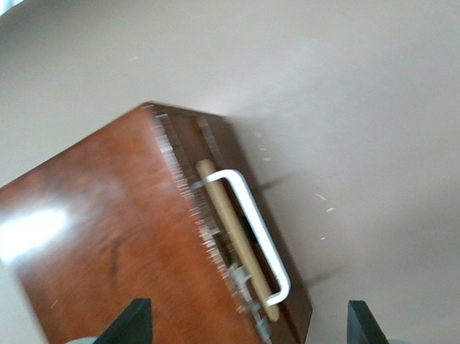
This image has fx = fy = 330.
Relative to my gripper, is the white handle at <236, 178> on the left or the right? Left
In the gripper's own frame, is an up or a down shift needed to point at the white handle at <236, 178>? Up
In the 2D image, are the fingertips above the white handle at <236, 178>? No
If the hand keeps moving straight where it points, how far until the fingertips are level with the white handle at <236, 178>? Around 8.3 in
